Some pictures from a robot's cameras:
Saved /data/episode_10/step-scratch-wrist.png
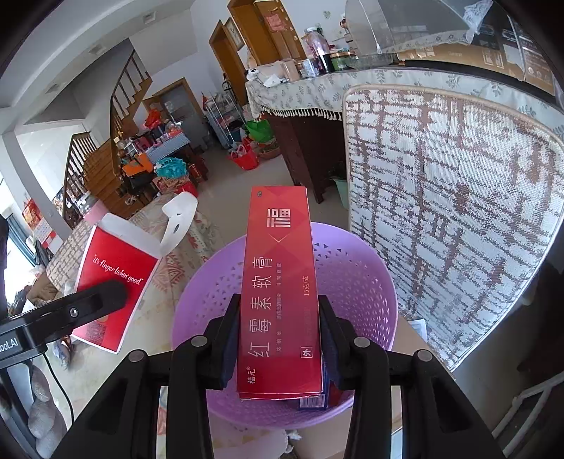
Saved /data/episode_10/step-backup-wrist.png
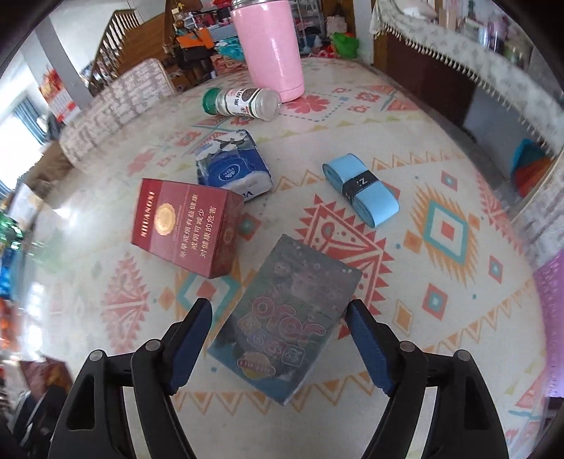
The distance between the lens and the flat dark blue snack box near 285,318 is 11.0 centimetres.
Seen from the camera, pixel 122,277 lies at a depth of 16.7 centimetres.
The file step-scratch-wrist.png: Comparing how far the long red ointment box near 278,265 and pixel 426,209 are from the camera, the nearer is the long red ointment box near 278,265.
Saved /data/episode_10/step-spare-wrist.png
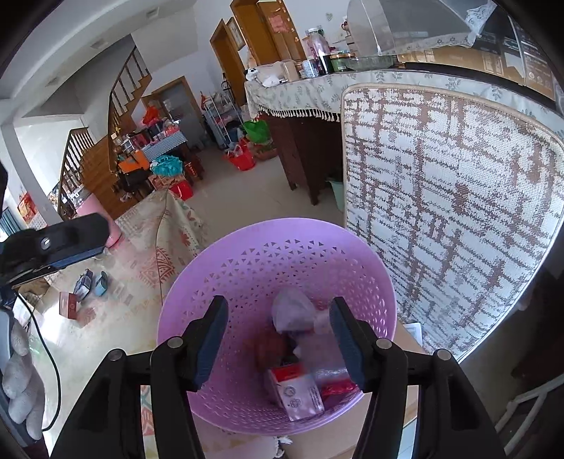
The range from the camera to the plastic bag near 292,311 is 29.6 centimetres.
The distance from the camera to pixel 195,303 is 22.7 centimetres.
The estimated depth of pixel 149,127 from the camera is 247.3 centimetres.
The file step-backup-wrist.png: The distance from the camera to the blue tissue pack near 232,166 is 16.1 centimetres.
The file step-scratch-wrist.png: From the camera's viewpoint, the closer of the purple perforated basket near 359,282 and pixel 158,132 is the purple perforated basket near 359,282.
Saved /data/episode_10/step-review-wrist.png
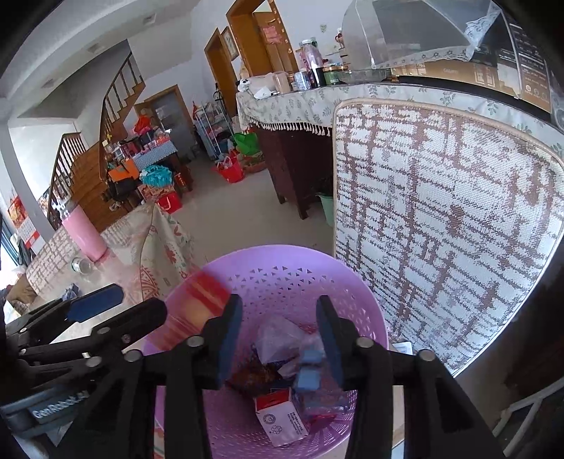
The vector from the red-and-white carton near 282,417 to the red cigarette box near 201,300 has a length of 16.1 centimetres.
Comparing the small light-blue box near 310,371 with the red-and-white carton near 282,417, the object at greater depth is the small light-blue box.
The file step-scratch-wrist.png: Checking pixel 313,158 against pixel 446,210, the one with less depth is pixel 446,210.
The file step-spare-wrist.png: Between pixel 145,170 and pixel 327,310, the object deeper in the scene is pixel 145,170.
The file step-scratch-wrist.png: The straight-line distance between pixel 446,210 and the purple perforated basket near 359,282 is 17.8 centimetres.
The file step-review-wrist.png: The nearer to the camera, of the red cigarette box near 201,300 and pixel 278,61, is the red cigarette box near 201,300.
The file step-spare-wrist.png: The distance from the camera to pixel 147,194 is 254.2 centimetres.
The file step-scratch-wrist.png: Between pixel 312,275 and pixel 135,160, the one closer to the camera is pixel 312,275.
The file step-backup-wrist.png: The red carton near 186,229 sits 13.1 centimetres from the camera.
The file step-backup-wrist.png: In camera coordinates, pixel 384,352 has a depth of 6.8 centimetres.
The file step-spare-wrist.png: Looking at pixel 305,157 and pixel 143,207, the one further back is pixel 305,157.
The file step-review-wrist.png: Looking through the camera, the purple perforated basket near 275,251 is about 22.9 centimetres away.
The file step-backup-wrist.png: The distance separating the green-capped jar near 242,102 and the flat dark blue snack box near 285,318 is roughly 22.5 centimetres.
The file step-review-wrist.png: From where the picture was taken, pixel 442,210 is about 22.4 centimetres away.
